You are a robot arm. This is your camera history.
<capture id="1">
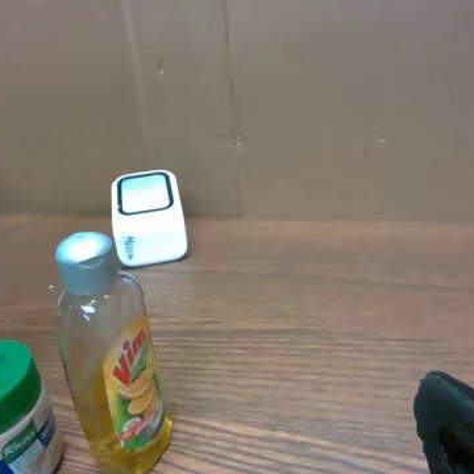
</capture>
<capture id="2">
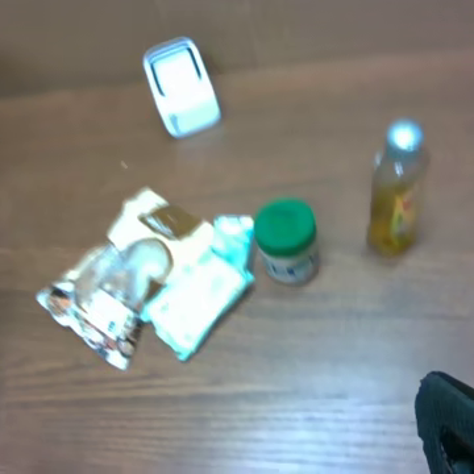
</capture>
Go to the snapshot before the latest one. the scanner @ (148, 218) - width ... 9.0 centimeters
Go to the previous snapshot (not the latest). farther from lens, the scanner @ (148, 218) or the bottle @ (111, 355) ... The scanner
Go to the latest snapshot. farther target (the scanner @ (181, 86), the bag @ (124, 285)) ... The scanner
